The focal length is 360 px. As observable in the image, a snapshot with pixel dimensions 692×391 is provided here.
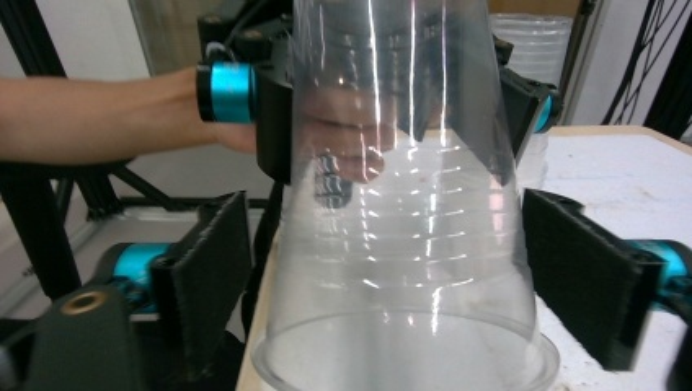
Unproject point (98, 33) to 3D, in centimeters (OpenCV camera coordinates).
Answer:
(-156.2, -102.5, 222.7)

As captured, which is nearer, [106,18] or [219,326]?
[219,326]

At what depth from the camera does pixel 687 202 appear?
361 mm

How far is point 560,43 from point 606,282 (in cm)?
17.8

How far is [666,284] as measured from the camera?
65mm

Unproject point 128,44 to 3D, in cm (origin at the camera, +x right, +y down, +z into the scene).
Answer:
(-140.9, -97.6, 228.1)

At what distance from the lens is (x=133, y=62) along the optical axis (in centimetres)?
233.1

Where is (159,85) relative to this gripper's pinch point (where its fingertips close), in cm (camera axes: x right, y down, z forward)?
(-15.5, -9.3, 16.5)

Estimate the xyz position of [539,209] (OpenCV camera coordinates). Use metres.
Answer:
(0.051, 0.004, 0.092)

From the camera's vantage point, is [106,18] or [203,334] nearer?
[203,334]

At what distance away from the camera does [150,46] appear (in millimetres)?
2320

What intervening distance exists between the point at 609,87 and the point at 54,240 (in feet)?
7.32

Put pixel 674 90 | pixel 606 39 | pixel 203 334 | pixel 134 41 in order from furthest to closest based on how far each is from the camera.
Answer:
pixel 134 41, pixel 606 39, pixel 674 90, pixel 203 334

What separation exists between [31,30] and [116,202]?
0.72m

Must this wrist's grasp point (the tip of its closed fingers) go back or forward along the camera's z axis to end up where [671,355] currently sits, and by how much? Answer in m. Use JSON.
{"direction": "forward", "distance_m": 0.103}

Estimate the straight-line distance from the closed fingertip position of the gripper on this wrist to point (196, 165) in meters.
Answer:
2.25

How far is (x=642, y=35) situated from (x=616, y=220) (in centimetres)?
108.3

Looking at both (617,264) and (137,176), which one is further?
(137,176)

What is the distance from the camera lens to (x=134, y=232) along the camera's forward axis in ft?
4.86

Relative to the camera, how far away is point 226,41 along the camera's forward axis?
0.11 metres

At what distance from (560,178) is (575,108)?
1.80 m

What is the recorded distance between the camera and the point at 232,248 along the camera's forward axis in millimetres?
84

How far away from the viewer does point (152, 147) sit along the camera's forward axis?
0.30 meters

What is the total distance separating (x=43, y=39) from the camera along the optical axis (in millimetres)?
1164

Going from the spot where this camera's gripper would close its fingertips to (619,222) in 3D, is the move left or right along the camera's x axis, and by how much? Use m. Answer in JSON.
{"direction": "right", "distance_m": 0.252}

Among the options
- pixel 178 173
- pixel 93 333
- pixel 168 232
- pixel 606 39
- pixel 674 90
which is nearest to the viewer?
pixel 93 333

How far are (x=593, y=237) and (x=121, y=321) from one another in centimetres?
8.7
